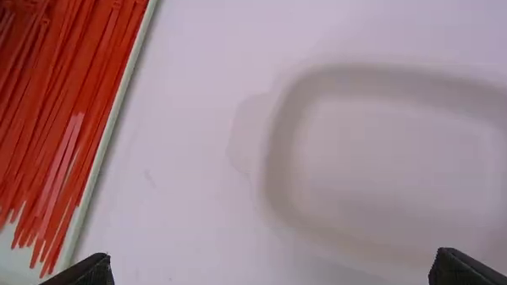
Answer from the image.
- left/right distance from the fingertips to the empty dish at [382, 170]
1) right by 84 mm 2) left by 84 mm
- 1)
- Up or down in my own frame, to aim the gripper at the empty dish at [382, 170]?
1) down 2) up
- 1)
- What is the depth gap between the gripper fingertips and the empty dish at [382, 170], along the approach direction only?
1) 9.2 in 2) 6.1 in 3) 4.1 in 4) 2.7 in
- 2)
